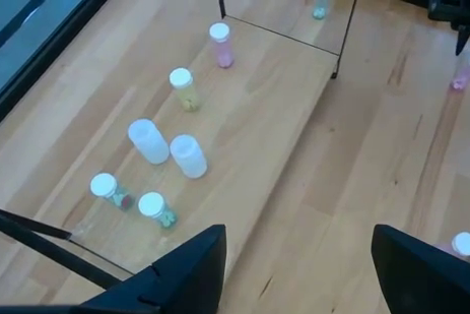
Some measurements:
- With y measured downward from the top of the image, whose center has the higher y number, the white cap at (104, 186) or the pink bottle at (218, 30)?
- The white cap.
- Should a gripper that must stay clear of the white cap at (104, 186) avoid moving left from the pink bottle at (218, 30), as seen by the camera?
- Yes.
- If someone who confuses left with right were asked to point at the object on the right here, which would they point at, the pink bottle at (218, 30) or the white cap at (104, 186)?
- The white cap.
